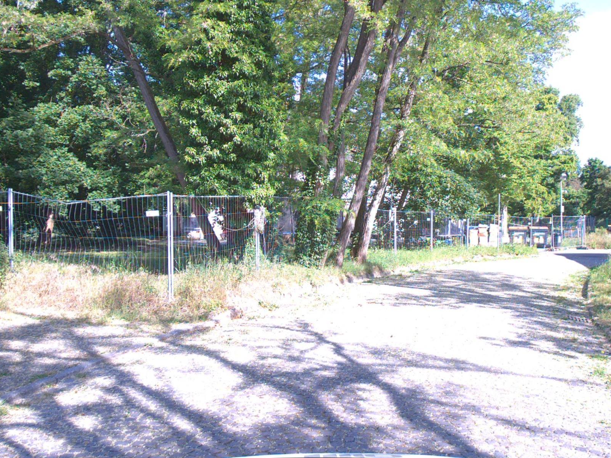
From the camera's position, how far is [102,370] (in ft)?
22.5

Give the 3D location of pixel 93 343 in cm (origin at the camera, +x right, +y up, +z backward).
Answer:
(-280, -144, -824)

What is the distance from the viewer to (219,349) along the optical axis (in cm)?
773

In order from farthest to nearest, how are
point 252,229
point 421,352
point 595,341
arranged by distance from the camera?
point 252,229, point 595,341, point 421,352

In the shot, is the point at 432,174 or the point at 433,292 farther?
the point at 432,174

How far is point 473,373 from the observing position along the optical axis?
6608 millimetres

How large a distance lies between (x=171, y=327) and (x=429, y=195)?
19376mm

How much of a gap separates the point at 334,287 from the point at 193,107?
18.8 feet

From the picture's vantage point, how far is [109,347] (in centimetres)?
810

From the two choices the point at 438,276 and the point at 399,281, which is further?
the point at 438,276

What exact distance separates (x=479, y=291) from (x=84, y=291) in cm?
865

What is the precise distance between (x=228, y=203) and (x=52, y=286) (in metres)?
4.55

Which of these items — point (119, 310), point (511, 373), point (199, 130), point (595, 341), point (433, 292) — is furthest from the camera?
point (433, 292)

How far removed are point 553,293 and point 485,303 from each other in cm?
317

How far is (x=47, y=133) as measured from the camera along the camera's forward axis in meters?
28.6

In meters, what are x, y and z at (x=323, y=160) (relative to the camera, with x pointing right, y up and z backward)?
(0.44, 1.58, -15.01)

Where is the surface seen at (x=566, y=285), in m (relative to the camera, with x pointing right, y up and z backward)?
(6.96, -1.44, -16.30)

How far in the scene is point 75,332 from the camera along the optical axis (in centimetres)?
893

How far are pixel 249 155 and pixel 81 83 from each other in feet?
64.4

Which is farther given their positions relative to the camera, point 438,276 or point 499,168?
point 499,168

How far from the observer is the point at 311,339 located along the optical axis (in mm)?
8401

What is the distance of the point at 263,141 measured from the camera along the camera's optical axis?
44.1 ft

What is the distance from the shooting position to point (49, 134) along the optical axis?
2864 centimetres
